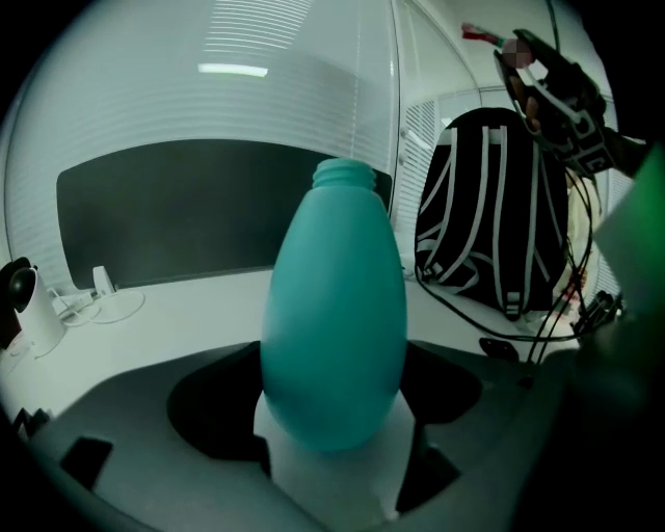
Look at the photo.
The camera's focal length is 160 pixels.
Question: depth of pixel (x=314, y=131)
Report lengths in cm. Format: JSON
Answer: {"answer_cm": 30.9}

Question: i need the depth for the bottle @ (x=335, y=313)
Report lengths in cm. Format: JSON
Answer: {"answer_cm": 5.5}

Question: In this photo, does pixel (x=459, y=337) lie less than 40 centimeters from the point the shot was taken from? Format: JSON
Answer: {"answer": true}

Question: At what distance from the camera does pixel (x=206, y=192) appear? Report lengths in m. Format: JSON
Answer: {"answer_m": 0.211}

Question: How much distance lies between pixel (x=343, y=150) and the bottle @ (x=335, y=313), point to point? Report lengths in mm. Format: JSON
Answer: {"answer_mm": 450}

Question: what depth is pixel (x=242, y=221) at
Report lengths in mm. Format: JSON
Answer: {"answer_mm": 263}

